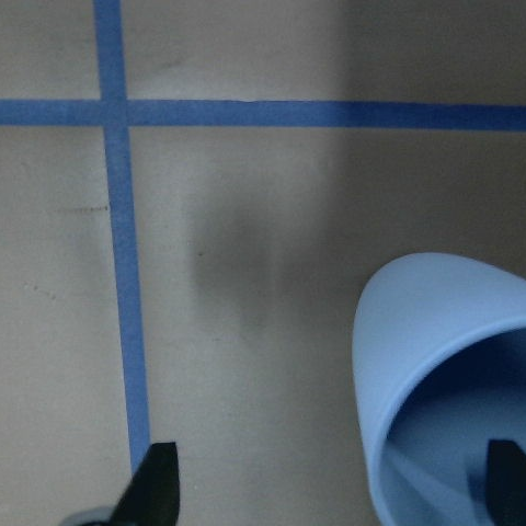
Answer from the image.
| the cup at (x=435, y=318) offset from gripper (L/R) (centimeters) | right: 2.5 |
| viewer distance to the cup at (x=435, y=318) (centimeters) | 13.7 |
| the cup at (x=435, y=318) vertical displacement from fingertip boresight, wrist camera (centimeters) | up: 4.6 |
